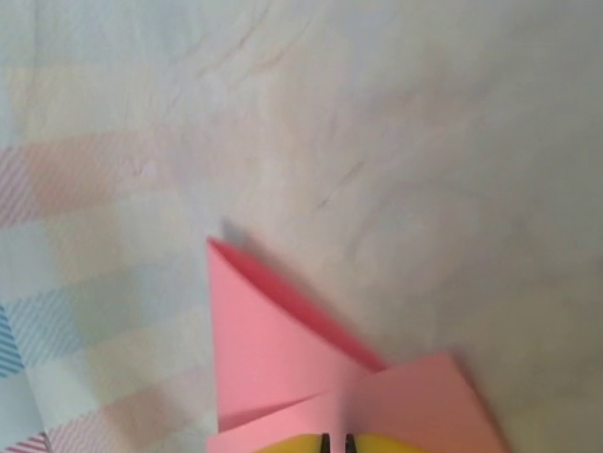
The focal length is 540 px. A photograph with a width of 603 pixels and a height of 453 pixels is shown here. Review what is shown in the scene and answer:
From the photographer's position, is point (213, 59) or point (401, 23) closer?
point (401, 23)

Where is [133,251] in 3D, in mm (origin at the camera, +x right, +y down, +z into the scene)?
(-53, 8, 173)

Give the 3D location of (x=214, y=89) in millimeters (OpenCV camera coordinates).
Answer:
(-16, -26, 105)

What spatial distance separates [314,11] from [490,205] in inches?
1.48

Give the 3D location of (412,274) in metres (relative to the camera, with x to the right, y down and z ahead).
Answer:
(0.016, 0.007, 0.074)

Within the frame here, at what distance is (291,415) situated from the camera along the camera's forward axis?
10.1 cm

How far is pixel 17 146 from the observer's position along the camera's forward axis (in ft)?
0.92

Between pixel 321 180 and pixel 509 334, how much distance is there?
0.04 m

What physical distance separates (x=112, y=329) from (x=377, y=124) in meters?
0.18

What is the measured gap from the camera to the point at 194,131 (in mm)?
116

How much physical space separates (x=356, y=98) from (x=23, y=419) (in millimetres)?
717

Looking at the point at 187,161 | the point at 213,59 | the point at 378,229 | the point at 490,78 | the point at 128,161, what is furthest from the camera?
the point at 128,161

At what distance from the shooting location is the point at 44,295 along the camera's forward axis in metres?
0.34

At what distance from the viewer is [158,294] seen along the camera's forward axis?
164 millimetres

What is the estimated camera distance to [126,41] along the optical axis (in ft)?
0.43

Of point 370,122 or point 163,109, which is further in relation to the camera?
point 163,109

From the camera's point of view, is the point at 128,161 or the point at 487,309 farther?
the point at 128,161

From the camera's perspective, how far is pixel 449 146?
64 mm

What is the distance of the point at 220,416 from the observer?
126 millimetres

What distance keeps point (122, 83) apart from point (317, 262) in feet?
0.27

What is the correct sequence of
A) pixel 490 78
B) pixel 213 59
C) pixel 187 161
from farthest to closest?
pixel 187 161, pixel 213 59, pixel 490 78

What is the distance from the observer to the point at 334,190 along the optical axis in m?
0.08

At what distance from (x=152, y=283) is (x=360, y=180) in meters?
0.11
